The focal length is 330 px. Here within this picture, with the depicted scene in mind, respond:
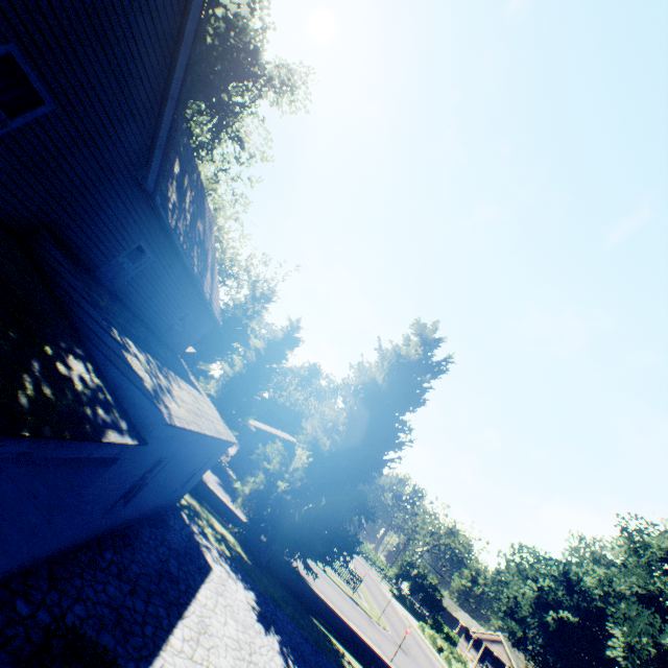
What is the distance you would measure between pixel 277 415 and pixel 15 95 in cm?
4500

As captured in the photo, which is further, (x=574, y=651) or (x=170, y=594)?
(x=574, y=651)

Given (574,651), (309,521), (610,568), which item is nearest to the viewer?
(309,521)

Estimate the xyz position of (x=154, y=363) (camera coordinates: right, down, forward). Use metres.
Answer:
(-4.74, 0.79, 8.84)

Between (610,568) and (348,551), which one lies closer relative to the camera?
(348,551)

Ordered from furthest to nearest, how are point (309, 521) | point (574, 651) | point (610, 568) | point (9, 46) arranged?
point (610, 568), point (574, 651), point (309, 521), point (9, 46)

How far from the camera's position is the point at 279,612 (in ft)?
44.0

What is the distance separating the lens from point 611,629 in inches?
1066

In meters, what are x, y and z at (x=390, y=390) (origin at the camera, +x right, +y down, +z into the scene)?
(3.29, 3.29, 19.31)

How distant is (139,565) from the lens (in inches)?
346

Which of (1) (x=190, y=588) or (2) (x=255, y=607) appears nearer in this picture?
(1) (x=190, y=588)

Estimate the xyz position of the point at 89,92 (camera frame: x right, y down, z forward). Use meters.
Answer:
(-4.60, -4.54, 6.28)

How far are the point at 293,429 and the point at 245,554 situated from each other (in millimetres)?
32674

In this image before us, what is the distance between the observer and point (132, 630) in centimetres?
679

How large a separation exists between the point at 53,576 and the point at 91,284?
601cm

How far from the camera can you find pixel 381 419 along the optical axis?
17812mm

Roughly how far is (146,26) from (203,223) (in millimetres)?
9831

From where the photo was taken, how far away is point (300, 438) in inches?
756

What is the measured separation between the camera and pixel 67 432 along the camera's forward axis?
3.90 meters

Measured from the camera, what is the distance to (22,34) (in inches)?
201

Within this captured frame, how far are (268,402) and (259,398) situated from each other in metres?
1.98

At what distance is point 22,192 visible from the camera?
652cm

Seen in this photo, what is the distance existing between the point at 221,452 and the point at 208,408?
259 centimetres
